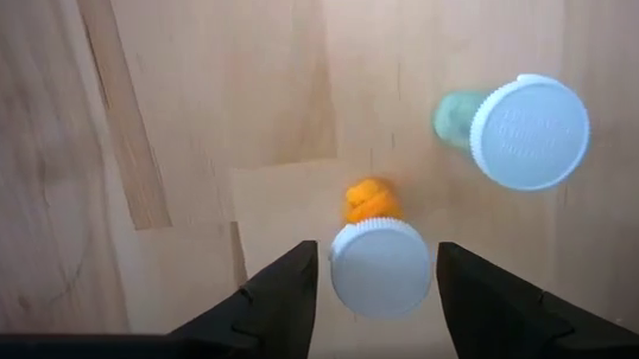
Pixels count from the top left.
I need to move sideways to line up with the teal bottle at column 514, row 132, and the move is 2.9 centimeters right.
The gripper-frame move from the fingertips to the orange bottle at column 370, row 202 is 0.2 centimeters left, 0.0 centimeters up and 4.4 centimeters forward.
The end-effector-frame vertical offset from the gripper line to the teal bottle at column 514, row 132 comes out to 3.8 centimeters up.
